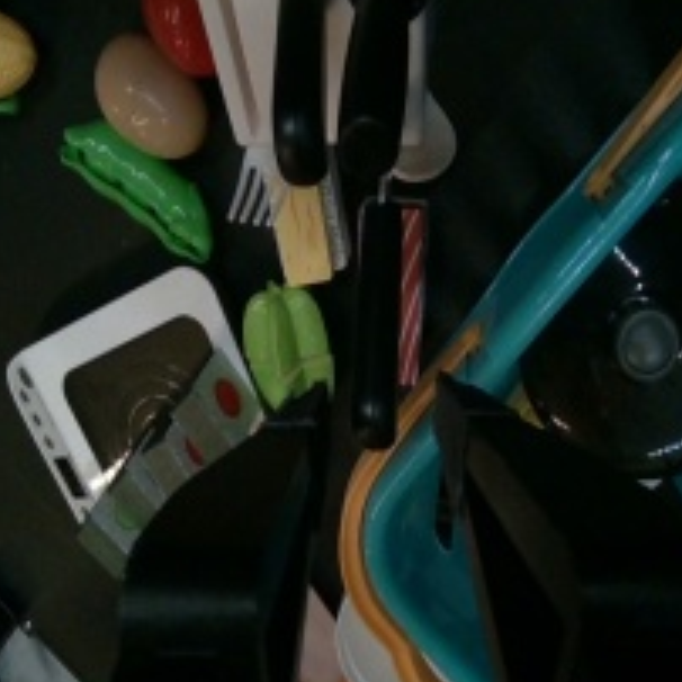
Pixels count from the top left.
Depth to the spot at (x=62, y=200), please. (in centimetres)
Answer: It's roughly 32.4 cm from the lens.
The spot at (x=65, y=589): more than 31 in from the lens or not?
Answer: no
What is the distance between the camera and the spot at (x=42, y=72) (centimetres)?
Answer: The spot at (x=42, y=72) sits about 29.9 cm away.
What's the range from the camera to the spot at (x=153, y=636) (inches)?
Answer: Its depth is about 2.8 in.
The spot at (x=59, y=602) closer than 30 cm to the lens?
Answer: no
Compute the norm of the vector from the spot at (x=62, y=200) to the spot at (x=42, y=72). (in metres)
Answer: It's about 0.056 m.
